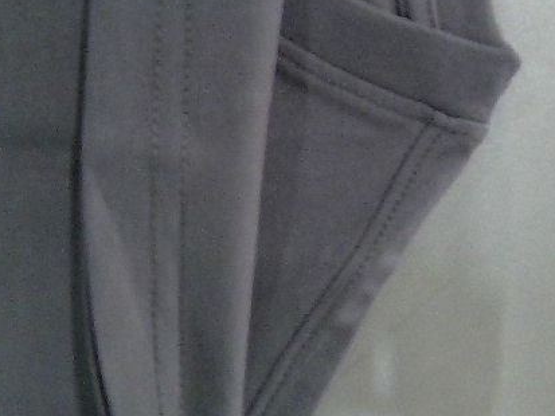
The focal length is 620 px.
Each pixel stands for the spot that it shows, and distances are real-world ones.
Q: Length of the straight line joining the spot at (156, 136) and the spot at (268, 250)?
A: 37 mm
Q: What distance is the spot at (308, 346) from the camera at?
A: 154 mm
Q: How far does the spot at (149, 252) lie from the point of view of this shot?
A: 145 mm
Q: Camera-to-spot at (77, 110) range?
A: 143 mm
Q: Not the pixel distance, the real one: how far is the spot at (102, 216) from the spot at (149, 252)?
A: 13 mm
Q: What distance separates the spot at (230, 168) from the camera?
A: 144 mm
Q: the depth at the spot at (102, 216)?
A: 145 mm
